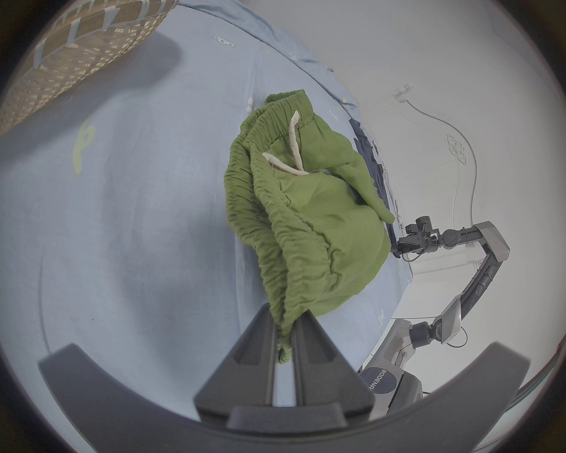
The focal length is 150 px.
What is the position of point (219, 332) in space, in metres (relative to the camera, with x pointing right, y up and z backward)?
(-0.044, -0.074, -0.088)

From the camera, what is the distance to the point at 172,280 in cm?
8.0

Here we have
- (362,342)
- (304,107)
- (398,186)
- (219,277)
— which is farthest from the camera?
(398,186)

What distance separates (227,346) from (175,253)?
0.245 feet

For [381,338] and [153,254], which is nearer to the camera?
[153,254]

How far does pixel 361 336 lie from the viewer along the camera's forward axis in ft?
0.69

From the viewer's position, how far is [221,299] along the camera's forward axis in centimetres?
9.7

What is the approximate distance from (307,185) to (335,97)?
77.9cm

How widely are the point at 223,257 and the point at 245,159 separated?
7.6cm

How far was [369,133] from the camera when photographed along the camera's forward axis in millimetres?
1025

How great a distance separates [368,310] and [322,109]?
52.4 cm

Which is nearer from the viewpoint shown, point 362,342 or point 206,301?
point 206,301

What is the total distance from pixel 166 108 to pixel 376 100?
5.271 ft

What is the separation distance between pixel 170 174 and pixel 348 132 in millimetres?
631

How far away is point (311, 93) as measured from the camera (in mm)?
370

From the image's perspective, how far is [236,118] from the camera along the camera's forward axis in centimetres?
14.7

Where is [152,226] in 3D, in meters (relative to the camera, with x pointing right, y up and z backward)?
(-0.083, 0.000, -0.079)

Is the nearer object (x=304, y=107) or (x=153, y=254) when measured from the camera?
(x=153, y=254)

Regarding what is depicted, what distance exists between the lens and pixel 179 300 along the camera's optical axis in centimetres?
7.9

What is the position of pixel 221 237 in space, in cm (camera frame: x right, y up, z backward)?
(-4.6, -0.8, -11.0)

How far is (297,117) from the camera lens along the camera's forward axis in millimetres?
123

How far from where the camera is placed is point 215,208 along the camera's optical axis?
0.11 meters

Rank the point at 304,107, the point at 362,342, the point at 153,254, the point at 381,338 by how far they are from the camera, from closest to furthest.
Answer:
the point at 153,254
the point at 304,107
the point at 362,342
the point at 381,338
